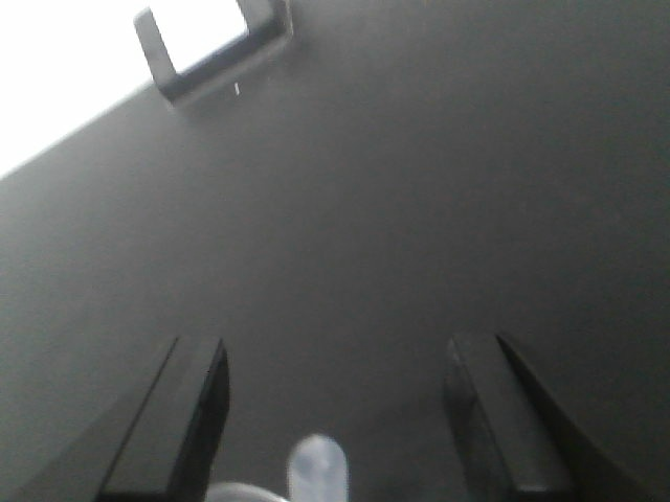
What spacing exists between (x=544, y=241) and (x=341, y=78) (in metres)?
0.226

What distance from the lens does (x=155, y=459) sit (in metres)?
0.076

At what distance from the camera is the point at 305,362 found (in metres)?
0.268

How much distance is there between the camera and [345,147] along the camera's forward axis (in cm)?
35.2

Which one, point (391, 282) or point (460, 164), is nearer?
point (391, 282)

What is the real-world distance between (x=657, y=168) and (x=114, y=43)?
1.747 feet

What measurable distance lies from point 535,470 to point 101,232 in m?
0.445

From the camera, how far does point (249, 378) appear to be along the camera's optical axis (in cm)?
28.1

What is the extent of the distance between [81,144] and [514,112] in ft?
1.621

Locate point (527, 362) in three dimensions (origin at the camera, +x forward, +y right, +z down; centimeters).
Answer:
(9.5, 3.5, 2.4)

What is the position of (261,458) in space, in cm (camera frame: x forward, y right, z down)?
(24.8, -3.5, 10.8)

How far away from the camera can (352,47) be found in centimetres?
42.3

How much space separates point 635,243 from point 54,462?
222 mm

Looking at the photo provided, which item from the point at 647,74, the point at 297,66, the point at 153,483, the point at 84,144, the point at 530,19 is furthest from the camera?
the point at 84,144

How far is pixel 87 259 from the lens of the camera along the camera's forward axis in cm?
43.8

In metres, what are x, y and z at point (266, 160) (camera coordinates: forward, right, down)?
(0.392, -0.051, -0.056)

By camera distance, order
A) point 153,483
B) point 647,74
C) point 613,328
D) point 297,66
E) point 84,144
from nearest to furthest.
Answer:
point 153,483
point 613,328
point 647,74
point 297,66
point 84,144

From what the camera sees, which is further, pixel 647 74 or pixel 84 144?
pixel 84 144

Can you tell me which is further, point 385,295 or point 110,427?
point 385,295

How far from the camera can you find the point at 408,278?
0.266m

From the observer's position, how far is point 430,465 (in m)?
0.210

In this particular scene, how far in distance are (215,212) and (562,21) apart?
0.865 feet

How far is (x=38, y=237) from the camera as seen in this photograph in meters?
0.508
